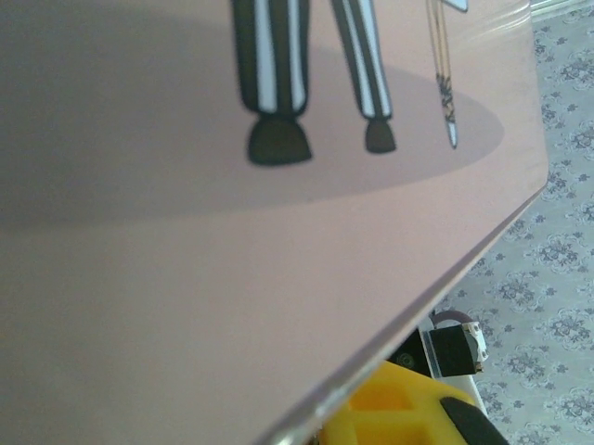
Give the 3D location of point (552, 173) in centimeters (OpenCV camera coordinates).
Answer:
(39.9, -7.8, 57.2)

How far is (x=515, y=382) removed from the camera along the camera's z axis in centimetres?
55.7

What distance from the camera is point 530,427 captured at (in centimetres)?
54.3

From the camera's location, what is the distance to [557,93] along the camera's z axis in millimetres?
583

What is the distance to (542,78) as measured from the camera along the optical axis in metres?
0.594

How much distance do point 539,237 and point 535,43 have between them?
0.328m

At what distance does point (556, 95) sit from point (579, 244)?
24.3 cm

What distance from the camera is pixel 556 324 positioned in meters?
0.545

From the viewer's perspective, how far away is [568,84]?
57.7 centimetres

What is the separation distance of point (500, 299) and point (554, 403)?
0.161 meters

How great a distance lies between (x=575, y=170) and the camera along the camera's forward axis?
55.8 cm

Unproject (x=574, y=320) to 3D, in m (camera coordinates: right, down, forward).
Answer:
(0.406, 0.145, 0.536)

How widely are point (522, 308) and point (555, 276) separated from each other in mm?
68

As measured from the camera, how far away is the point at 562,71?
1.911 ft

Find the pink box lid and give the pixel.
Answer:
(233, 279)
